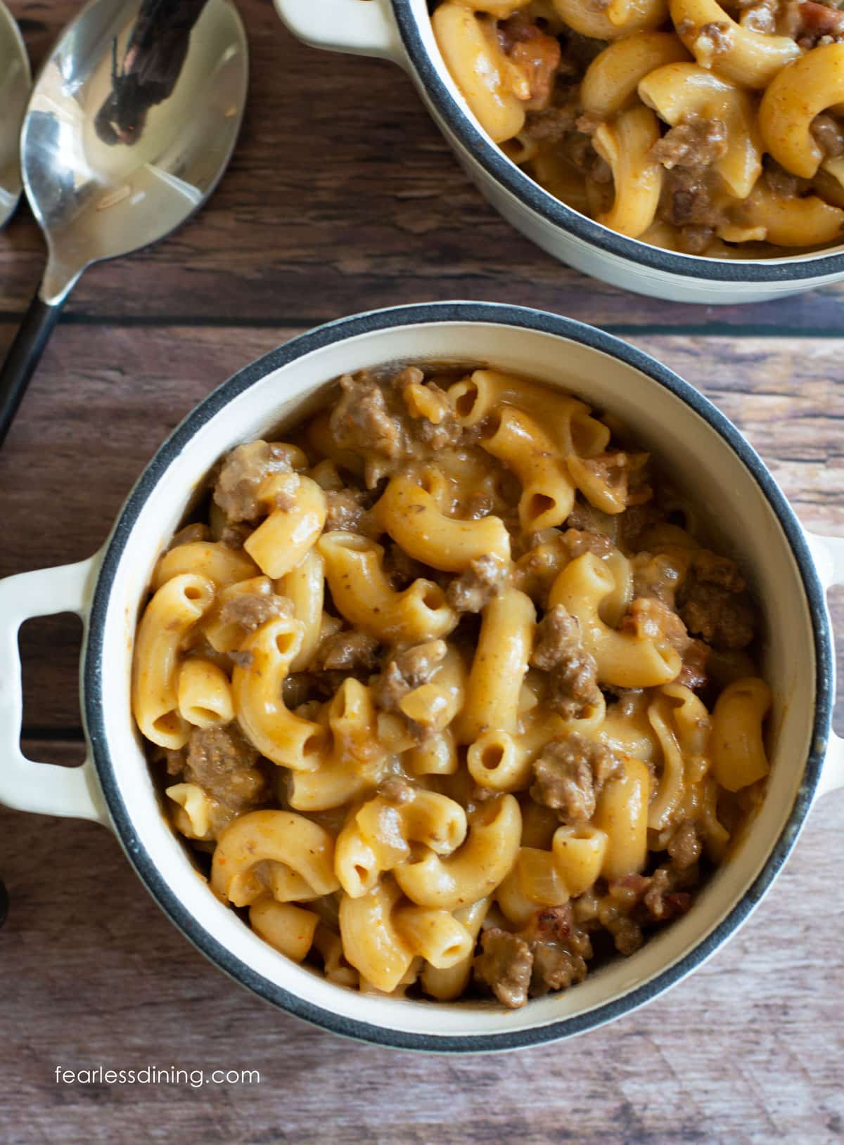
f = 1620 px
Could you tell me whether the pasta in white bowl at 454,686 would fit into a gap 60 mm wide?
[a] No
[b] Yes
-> a
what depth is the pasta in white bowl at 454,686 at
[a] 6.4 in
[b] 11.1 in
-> b
